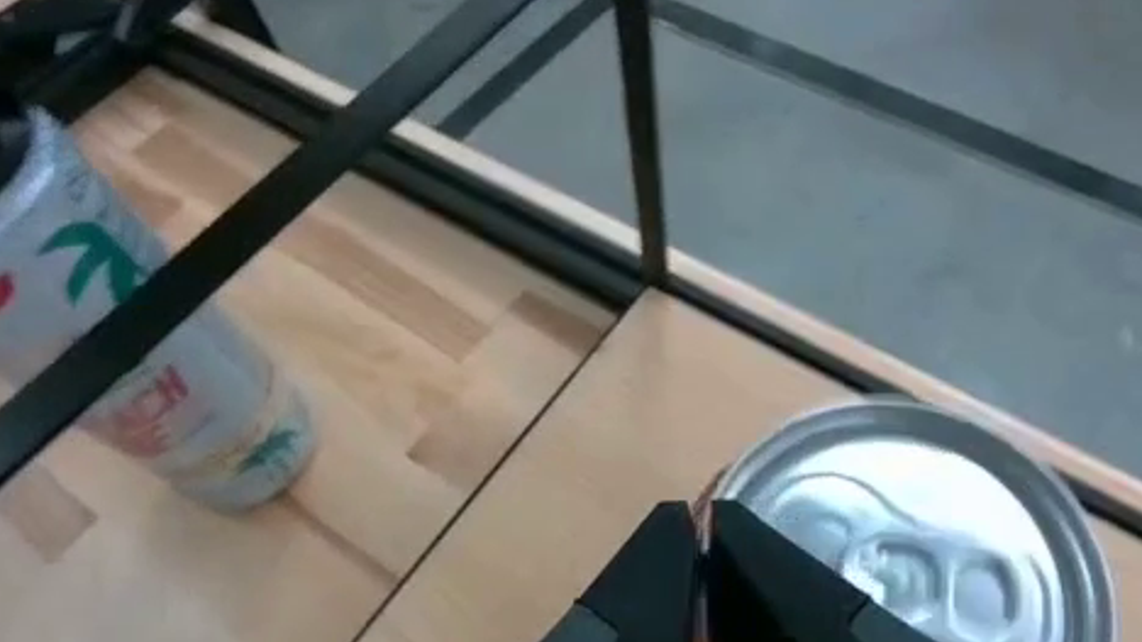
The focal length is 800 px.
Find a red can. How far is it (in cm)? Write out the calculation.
Position in the image: (911, 572)
Edge pixels: (754, 445), (1113, 609)
Size in the image = sqrt((1113 - 754)^2 + (609 - 445)^2) = 395 px
Physical size: about 6.1 cm
Distance = focal length * physical size / size in the image = 800 * 6.1 / 395 = 12.4 cm
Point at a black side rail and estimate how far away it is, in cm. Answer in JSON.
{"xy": [638, 120], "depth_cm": 21.7}
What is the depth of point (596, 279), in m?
0.327
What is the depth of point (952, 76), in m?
1.556
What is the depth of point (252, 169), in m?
0.388
